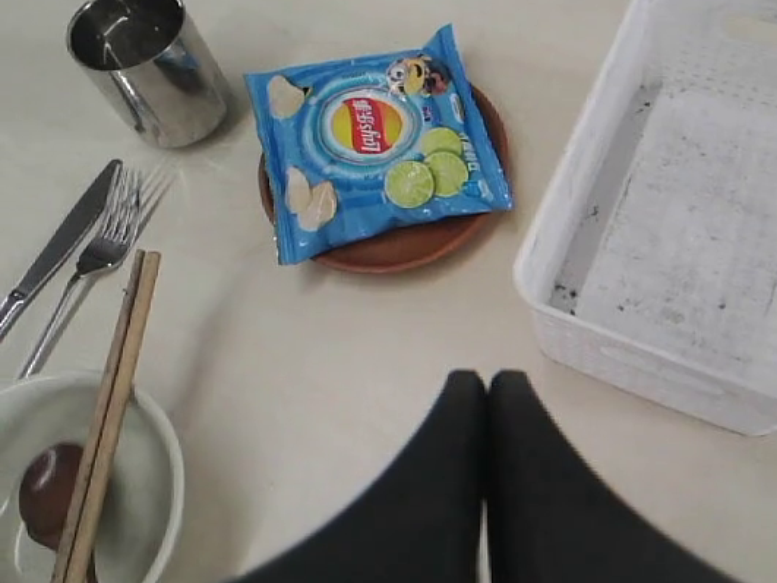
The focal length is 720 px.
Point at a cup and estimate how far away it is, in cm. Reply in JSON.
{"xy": [135, 40], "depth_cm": 43.4}
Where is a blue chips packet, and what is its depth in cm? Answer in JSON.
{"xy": [375, 142], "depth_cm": 40.4}
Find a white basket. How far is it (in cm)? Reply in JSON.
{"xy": [707, 262], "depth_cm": 40.4}
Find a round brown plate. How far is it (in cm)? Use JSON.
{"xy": [407, 248], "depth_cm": 41.0}
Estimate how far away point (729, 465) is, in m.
0.356
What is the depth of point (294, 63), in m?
0.492
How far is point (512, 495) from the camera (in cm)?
7.9
